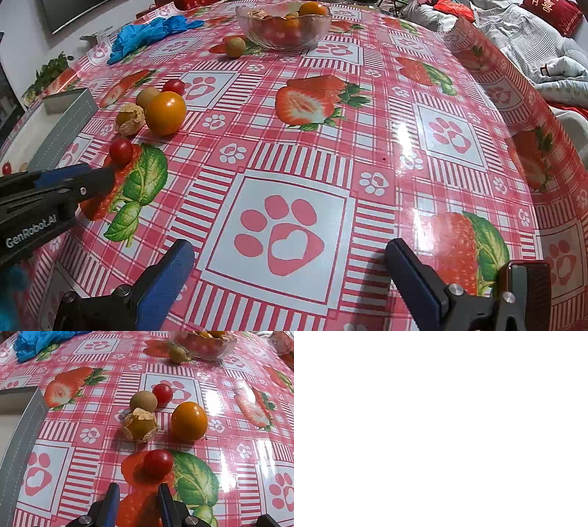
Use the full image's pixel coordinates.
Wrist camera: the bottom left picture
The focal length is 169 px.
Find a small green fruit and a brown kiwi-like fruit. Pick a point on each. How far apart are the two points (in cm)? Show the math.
Small green fruit: pixel (178, 354), depth ≈ 21.4 cm
Brown kiwi-like fruit: pixel (142, 400), depth ≈ 15.4 cm
Difference across the image ≈ 10.4 cm
Depth difference = 21.4 - 15.4 = 6.0 cm
Distance = √(difference across the image² + depth difference²) = √(10.4² + 6.0²) = 12.0 cm
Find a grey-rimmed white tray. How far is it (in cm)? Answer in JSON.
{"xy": [10, 465], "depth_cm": 11.1}
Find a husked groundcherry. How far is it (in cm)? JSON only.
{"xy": [140, 427], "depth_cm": 13.7}
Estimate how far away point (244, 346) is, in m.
0.310
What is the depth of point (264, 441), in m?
0.157
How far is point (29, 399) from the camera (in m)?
0.157
